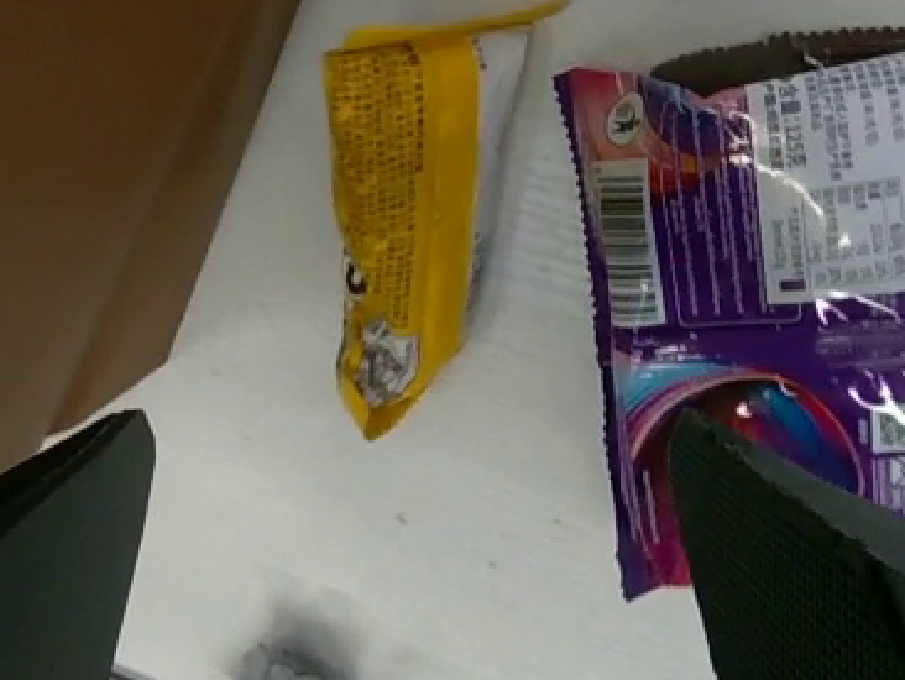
Q1. How much lateral travel brings the tool tip in line with the yellow packet at pixel [424, 97]?
A1. 4 millimeters to the right, approximately.

Q2. How far must I translate sideways so my jaws align with the purple packet at pixel [901, 268]?
A2. Maybe 98 millimeters to the right.

Q3. From this vantage point, how far off is the purple packet at pixel [901, 268]?
A3. Estimated at 191 millimeters.

Q4. Forward distance along the gripper's pointing direction, fingertips to the yellow packet at pixel [424, 97]?
A4. Still 88 millimeters.

